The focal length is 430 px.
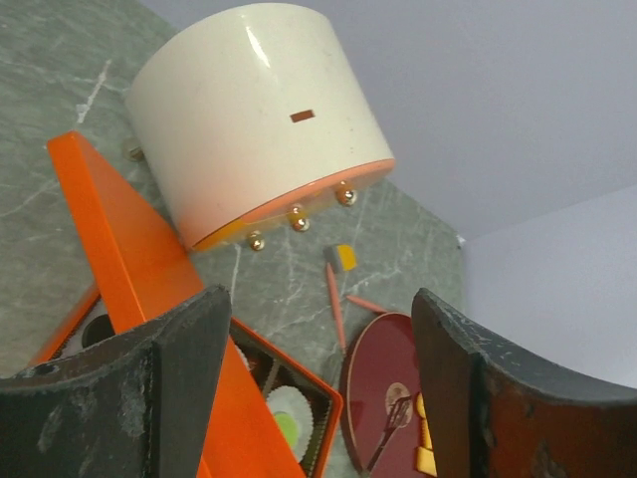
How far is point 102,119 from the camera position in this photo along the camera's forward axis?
1.646 ft

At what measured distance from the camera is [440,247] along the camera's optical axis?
982 millimetres

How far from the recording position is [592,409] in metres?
0.04

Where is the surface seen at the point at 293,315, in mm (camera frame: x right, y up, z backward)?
(-35, -108, -612)

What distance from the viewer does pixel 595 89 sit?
657 millimetres

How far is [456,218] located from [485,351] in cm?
97.8

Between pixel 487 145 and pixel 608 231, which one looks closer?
pixel 487 145

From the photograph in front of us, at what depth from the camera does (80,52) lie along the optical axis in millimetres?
508

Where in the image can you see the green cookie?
(288,429)

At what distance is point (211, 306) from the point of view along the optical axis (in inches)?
5.05

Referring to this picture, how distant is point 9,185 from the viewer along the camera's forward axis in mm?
416

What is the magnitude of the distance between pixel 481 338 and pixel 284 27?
35.9 centimetres

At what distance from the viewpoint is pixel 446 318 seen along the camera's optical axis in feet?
0.36

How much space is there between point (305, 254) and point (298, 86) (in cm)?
33.4

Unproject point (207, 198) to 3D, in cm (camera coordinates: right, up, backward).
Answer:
(-9.7, 3.5, -38.1)

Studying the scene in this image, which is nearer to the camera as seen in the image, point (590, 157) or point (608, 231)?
point (590, 157)

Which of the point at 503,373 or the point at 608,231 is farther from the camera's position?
the point at 608,231

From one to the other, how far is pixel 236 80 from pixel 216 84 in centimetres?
1.7
